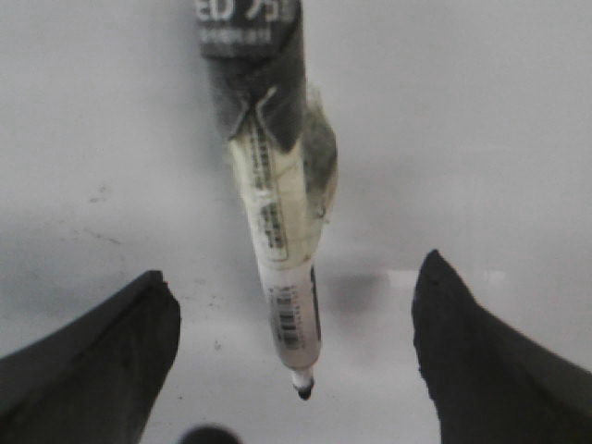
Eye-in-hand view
- range to the marker at <276, 129> from gripper tips: 5.4 cm
